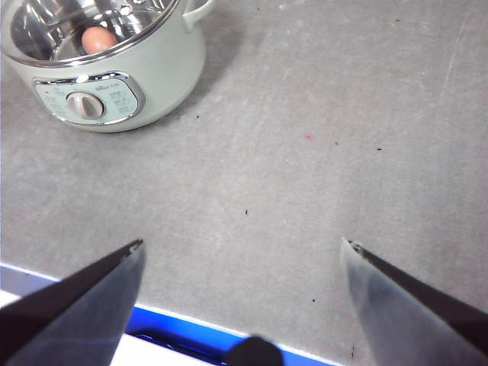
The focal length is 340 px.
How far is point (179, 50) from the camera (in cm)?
41.8
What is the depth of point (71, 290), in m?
0.087
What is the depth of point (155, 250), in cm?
39.8
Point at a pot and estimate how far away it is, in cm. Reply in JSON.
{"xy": [103, 69], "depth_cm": 36.7}
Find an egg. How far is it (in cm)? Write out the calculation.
Location: (99, 37)
Endpoints: (82, 44), (112, 33)
Apparent size = sqrt((112 - 82)^2 + (44 - 33)^2) = 32 px
Physical size: about 4.1 cm
Distance from the camera = focal length * physical size / apparent size = 340 * 4.1 / 32 = 43.6 cm
